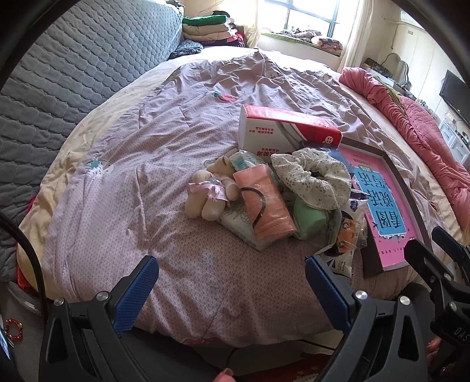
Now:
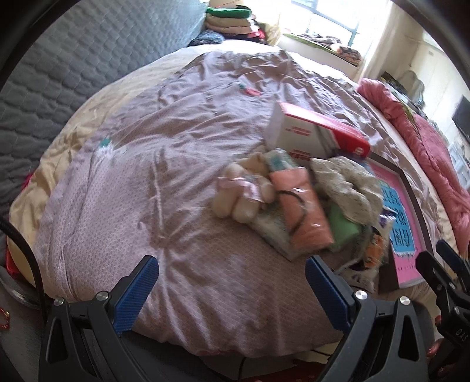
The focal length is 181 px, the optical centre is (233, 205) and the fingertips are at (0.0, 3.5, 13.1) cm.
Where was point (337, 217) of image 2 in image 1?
[300, 206]
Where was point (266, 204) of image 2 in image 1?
[231, 201]
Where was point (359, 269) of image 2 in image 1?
[334, 254]
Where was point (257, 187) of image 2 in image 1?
[221, 188]
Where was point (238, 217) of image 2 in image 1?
[205, 216]
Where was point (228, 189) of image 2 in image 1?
[196, 192]
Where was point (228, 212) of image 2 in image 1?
[197, 212]
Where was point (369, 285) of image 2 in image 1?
[346, 270]
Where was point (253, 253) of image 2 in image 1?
[224, 247]
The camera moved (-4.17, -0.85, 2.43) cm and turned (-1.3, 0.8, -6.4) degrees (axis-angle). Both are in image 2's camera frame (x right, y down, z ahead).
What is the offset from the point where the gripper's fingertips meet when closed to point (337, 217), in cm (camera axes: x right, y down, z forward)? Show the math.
Same point in image 1: (300, 206)
Lens distortion: too large to triangulate
Estimated depth ≈ 17.8 cm
Right of the camera ≈ 11.7 cm
Down from the camera ≈ 1.3 cm
Offset = (right, down, depth) - fingertips = (11.7, 1.3, 17.8) - (0.0, 3.5, 13.1) = (11.7, -2.2, 4.7) cm
Between the fingers? no
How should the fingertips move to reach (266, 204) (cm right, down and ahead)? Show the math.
Same point in image 1: (231, 201)
Lens distortion: small
With the camera's turn undone = (231, 201) rotated by (1.3, -0.8, 6.4) degrees = (229, 197)
Shift in x = 229 - 266 = -37 px
Pixels from centre = 229 - 233 = -4 px
Depth = (focal length × move right - pixels from centre × move ahead) / shift = (181 × (-4.17) - (-4) × 2.43) / (-37) = (-754.77 - (-9.72)) / (-37) = -745.05 / (-37) = 20.1 cm
Right of the camera ≈ 3.8 cm
Down from the camera ≈ -0.2 cm
Offset = (right, down, depth) - fingertips = (3.8, -0.2, 20.1) - (0.0, 3.5, 13.1) = (3.8, -3.7, 7.0) cm
Between the fingers? no
